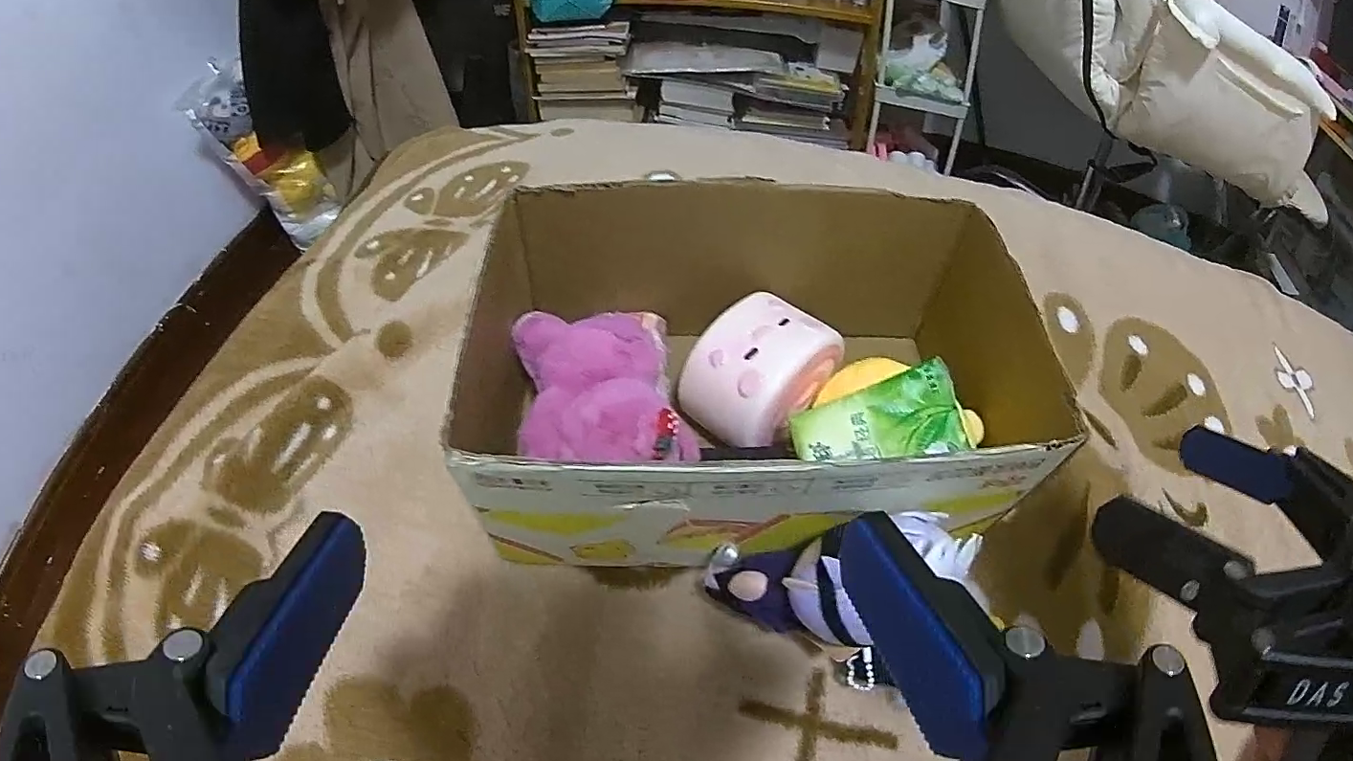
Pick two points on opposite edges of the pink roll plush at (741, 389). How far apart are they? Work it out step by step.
Real span ≈ 7.4 cm
Edge pixels: (709, 434), (799, 309)
Span in pixels = √((799 − 709)² + (434 − 309)²) = 154 px
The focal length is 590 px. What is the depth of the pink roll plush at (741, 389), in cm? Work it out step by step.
Depth = focal length × real span ÷ span in pixels = 590 × 7.4 ÷ 154 = 28.4 cm
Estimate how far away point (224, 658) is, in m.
0.06
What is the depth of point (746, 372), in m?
0.26
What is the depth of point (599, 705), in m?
0.22
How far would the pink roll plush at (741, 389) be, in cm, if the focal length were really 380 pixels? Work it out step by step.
Depth = focal length × real span ÷ span in pixels = 380 × 7.4 ÷ 154 = 18.3 cm
